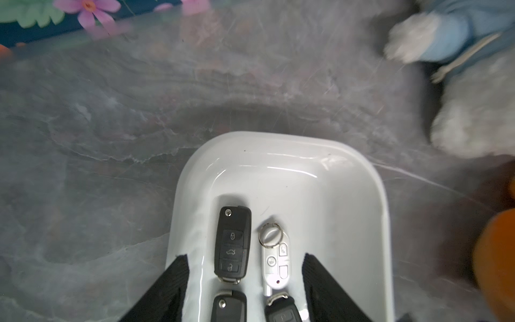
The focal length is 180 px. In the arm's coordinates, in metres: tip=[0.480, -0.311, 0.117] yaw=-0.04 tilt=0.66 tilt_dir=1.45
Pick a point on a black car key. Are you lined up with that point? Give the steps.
Black car key: pixel (235, 219)
Going straight down, the gripper lands at: (244, 235)
Gap right in the image ≈ -0.009 m
Gap up in the image ≈ 0.014 m
Image right, in the arm's axes = (cos(yaw), sin(yaw)) = (cos(-0.04), sin(-0.04)) = (0.999, -0.040)
Image up, in the arm's axes = (-sin(yaw), cos(yaw)) = (0.040, 0.999)
Move = gap right · image right + gap up · image up = -0.009 · (0.999, -0.040) + 0.014 · (0.040, 0.999) = (-0.008, 0.014) m
Target = tip + move = (0.480, -0.311) + (-0.008, 0.014) = (0.472, -0.297) m
Length of the move = √((-0.008)² + 0.014²) = 0.016 m
Lined up (within 0.02 m)? 0.016 < 0.02, so yes
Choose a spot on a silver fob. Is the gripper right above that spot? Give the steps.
Silver fob: pixel (274, 240)
Going straight down, the gripper lands at: (244, 235)
Gap right in the image ≈ 0.030 m
Gap up in the image ≈ -0.007 m
Image right, in the arm's axes = (cos(yaw), sin(yaw)) = (cos(-0.04), sin(-0.04)) = (0.999, -0.040)
Image up, in the arm's axes = (-sin(yaw), cos(yaw)) = (0.040, 0.999)
Move = gap right · image right + gap up · image up = 0.030 · (0.999, -0.040) + (-0.007) · (0.040, 0.999) = (0.030, -0.008) m
Target = tip + move = (0.480, -0.311) + (0.030, -0.008) = (0.510, -0.319) m
Length of the move = √(0.030² + (-0.008)²) = 0.031 m
Lined up (within 0.02 m)? 0.031 ≥ 0.02, so no
